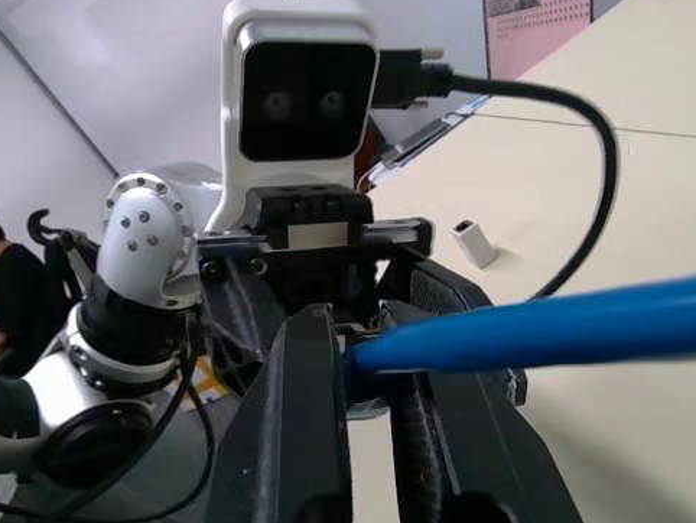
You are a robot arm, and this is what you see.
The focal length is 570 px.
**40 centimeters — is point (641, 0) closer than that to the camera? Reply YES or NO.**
NO.

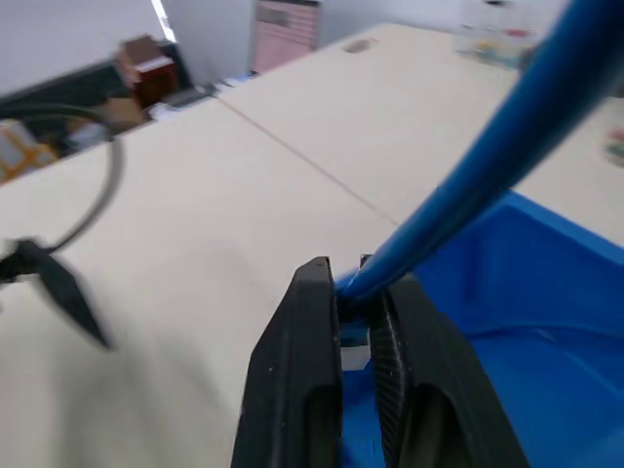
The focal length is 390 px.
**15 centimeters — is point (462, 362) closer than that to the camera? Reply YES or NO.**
YES.

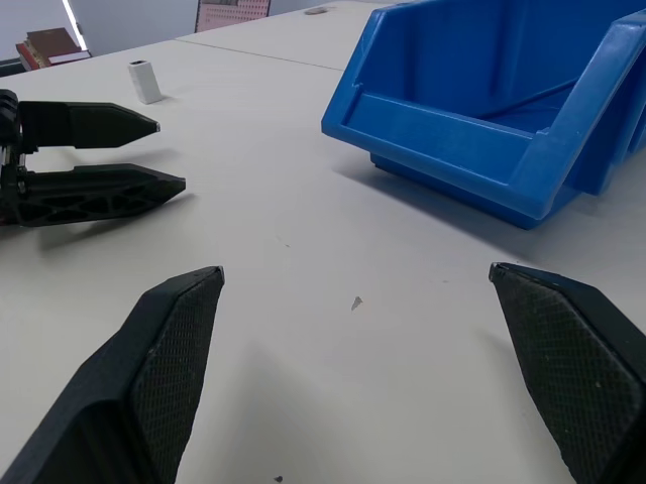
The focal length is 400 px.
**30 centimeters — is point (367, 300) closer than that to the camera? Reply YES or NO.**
YES.

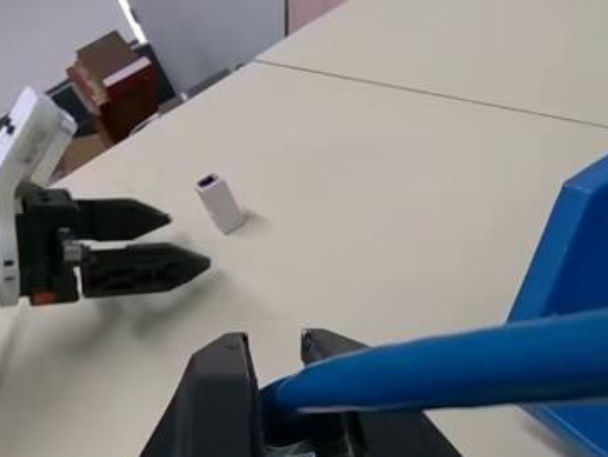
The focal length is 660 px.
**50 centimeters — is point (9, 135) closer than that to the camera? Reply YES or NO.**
YES.

